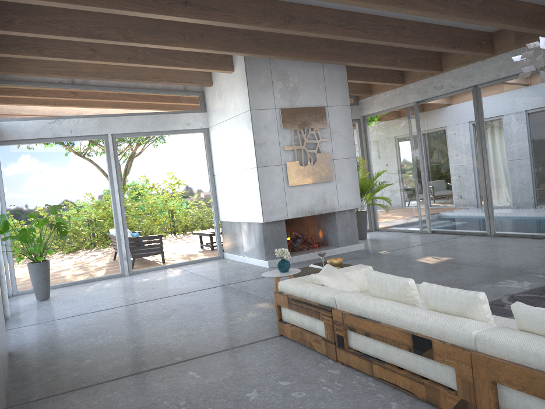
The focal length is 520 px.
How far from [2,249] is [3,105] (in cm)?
248

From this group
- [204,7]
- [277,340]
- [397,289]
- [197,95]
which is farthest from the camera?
[197,95]

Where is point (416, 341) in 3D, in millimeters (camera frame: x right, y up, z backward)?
(870, -828, -3137)

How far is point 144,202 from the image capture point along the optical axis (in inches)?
394

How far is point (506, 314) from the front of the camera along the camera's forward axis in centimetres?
468

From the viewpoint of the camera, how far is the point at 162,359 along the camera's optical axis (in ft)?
14.9

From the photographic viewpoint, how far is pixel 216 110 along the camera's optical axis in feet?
32.9

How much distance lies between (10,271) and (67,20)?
4.52 metres

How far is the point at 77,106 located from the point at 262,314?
5924 millimetres

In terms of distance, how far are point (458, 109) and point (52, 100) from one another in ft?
24.6

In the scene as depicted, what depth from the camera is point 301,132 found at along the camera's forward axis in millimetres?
9046

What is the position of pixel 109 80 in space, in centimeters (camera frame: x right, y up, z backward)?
(-292, 223, -926)

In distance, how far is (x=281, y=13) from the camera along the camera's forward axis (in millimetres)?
6916

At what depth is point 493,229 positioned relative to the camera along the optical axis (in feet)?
30.7

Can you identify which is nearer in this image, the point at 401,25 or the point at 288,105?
the point at 401,25

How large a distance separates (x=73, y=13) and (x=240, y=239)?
15.8 ft

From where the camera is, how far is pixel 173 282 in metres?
8.46

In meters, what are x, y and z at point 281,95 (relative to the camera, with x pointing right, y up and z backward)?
(0.16, 1.88, -8.92)

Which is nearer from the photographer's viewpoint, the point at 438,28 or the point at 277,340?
the point at 277,340

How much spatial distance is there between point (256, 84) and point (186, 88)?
2.26 metres

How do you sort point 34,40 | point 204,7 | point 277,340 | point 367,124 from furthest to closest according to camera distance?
point 367,124 → point 34,40 → point 204,7 → point 277,340

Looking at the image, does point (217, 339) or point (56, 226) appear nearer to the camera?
point (217, 339)

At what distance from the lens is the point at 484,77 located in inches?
353
